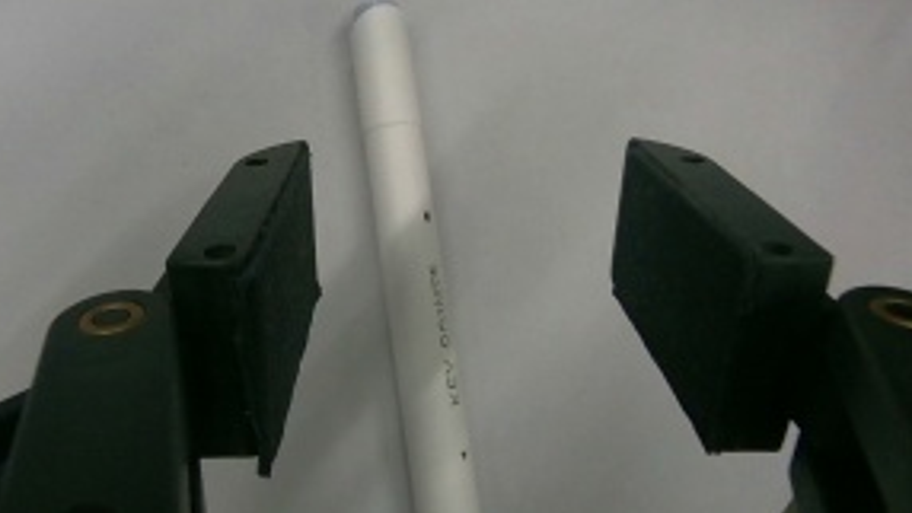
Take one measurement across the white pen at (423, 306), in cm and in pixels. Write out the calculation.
Physical size ≈ 1.2 cm
Edge pixels: (388, 312), (445, 303)
Size in the image = √((445 - 388)² + (312 - 303)²) = 58 px
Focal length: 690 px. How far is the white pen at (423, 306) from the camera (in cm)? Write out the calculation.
Distance = focal length × physical size / size in the image = 690 × 1.2 / 58 = 14.3 cm
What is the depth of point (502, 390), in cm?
15.3
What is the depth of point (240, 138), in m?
0.153
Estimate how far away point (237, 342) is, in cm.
7.7
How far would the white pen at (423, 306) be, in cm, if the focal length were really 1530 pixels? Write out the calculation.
Distance = focal length × physical size / size in the image = 1530 × 1.2 / 58 = 31.7 cm
